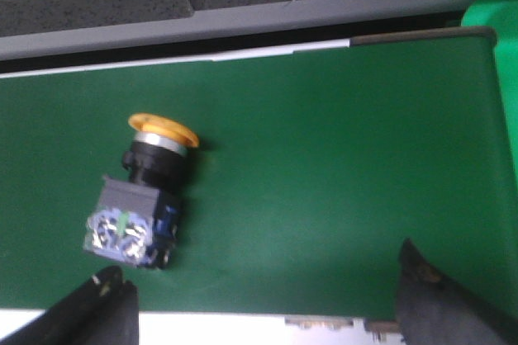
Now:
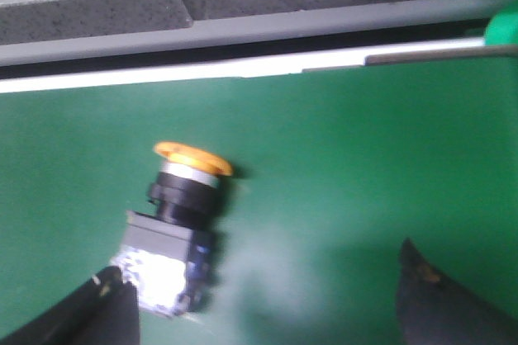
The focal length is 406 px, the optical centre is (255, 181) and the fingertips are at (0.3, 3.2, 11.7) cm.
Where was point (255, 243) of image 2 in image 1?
[222, 208]
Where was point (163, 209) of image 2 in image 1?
[135, 174]
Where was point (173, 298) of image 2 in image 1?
[142, 250]
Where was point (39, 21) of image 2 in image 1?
[51, 10]
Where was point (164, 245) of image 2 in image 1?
[136, 204]
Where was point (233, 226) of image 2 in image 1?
[201, 193]
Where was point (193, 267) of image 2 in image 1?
[162, 224]
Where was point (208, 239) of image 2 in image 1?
[177, 203]
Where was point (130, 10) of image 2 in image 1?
out of view
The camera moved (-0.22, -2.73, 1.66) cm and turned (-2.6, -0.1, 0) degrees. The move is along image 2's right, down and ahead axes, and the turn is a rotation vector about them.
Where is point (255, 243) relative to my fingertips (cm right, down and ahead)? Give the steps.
In image 1: (222, 208)
Lens distortion: small
Without the rotation = (222, 208) rotated by (2.6, 0.1, 0) degrees = (223, 190)
Parallax in y = 190 − 243 = -53 px
Pixels from centre = 190 − 181 = 9 px
Depth = (focal length × move down − pixels from centre × move ahead) / parallax = (406 × (-2.73) − 9 × 1.66) / (-53) = (-1108.38 − 14.94) / (-53) = -1123.32 / (-53) = 21.2 cm
Right of the camera = (x − centre x) × depth / focal length = (255 − 255) × 21.2 / 406 = 0.0 cm
Down from the camera = (y − centre y) × depth / focal length = (243 − 181) × 21.2 / 406 = 3.2 cm
Offset = (right, down, depth) − fingertips = (0.0, 3.2, 21.2) − (0.3, 3.2, 11.7) = (-0.3, 0.0, 9.5) cm
Between the fingers? no
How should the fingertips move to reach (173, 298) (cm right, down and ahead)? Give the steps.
In image 1: (142, 250)
Lens distortion: small
Without the rotation = (142, 250) rotated by (2.6, 0.1, 0) degrees = (144, 231)
Parallax in y = 231 − 298 = -67 px
Pixels from centre = 231 − 181 = 50 px
Depth = (focal length × move down − pixels from centre × move ahead) / parallax = (406 × (-2.73) − 50 × 1.66) / (-67) = (-1108.38 − 83) / (-67) = -1191.38 / (-67) = 17.8 cm
Right of the camera = (x − centre x) × depth / focal length = (173 − 255) × 17.8 / 406 = -3.6 cm
Down from the camera = (y − centre y) × depth / focal length = (298 − 181) × 17.8 / 406 = 5.1 cm
Offset = (right, down, depth) − fingertips = (-3.6, 5.1, 17.8) − (0.3, 3.2, 11.7) = (-3.9, 1.9, 6.1) cm
Between the fingers? no
